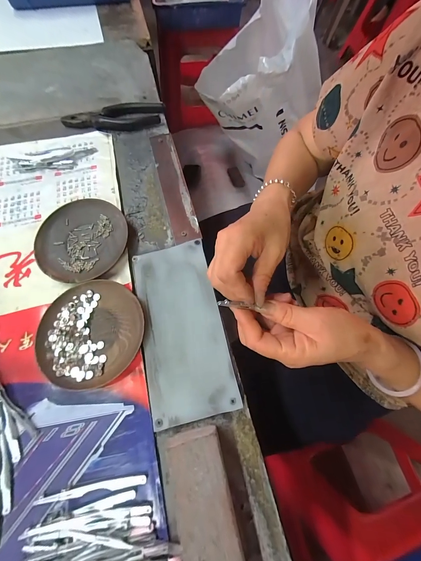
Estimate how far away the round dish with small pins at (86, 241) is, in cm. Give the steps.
Edge pixels: (34, 241), (127, 241)
Real span across the view ≈ 12.4 cm
Span in the image = 127 - 34 = 93 px
Focal length ≈ 240 px
Depth = focal length × real span / span in the image = 240 × 12.4 / 93 = 32.0 cm
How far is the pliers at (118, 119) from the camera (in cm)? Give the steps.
Edge pixels: (61, 118), (160, 118)
Real span across the view ≈ 16.8 cm
Span in the image = 160 - 61 = 99 px
Depth = focal length × real span / span in the image = 240 × 16.8 / 99 = 40.7 cm
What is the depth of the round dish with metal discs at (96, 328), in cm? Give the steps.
Edge pixels: (93, 280), (92, 389)
Real span across the view ≈ 12.6 cm
Span in the image = √((93 - 92)² + (389 - 280)²) = 109 px
Depth = focal length × real span / span in the image = 240 × 12.6 / 109 = 27.7 cm
